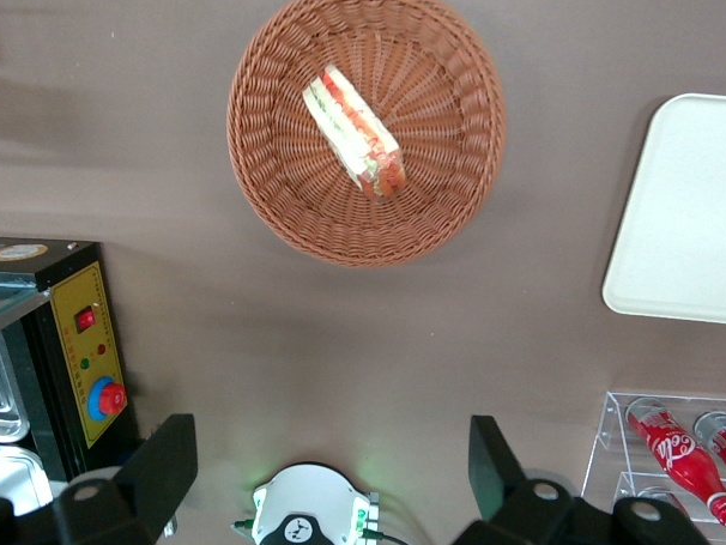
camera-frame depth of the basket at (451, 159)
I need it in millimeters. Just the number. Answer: 541
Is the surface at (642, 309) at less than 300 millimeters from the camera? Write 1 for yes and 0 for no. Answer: 0
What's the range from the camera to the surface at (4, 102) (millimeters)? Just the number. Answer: 567
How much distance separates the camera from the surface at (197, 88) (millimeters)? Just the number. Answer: 542
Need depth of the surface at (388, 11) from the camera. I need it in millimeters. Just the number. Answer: 467
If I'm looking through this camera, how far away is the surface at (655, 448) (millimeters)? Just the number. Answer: 579
